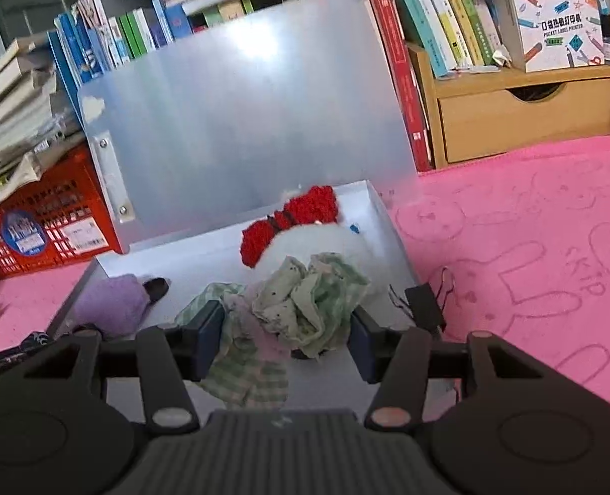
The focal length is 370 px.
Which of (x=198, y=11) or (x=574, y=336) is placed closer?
(x=574, y=336)

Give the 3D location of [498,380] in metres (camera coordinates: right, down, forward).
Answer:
(0.040, 0.028, 0.066)

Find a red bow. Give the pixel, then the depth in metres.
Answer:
[314, 206], 0.294 metres

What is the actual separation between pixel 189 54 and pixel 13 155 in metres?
0.239

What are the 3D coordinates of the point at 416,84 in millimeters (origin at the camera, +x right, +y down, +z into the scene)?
(111, -157, 330)

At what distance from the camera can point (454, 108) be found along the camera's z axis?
33.2 cm

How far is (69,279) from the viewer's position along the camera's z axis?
1.338 ft

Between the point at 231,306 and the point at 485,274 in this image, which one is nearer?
the point at 231,306

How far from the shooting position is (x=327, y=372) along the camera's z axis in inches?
8.32

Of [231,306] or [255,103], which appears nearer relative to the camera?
[231,306]

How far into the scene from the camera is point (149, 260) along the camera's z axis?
0.359 meters

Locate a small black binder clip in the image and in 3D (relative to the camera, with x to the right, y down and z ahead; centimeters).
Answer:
[425, 302], at (6.4, 3.0, 19.1)

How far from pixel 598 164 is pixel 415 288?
11.04 inches

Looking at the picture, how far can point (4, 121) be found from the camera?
33.7 cm

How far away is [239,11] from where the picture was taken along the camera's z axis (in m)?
0.320

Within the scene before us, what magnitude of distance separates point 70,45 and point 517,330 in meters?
0.477

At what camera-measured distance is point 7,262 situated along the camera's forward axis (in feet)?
1.520

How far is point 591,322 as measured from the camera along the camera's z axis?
0.582 feet

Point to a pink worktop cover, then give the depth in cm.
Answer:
(538,262), 23.1 cm

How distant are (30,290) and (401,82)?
528mm
